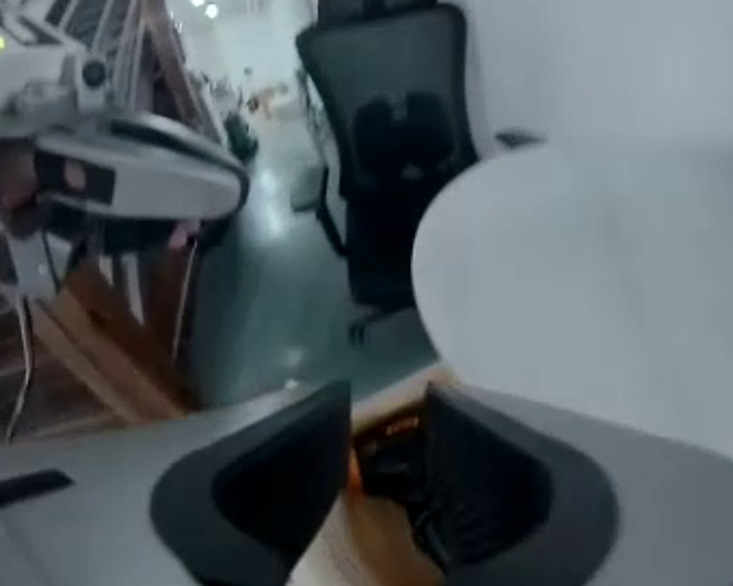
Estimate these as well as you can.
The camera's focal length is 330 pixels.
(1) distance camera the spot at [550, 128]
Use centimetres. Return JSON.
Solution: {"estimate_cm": 68.5}
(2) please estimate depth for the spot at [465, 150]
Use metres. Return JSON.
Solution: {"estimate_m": 0.956}
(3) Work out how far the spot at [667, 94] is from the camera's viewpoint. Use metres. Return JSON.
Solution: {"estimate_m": 0.375}
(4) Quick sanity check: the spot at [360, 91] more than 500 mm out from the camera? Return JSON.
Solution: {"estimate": true}
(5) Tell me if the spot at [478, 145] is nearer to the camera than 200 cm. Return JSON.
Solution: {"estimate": true}
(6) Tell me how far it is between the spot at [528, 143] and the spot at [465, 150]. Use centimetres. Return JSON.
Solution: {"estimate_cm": 23.8}
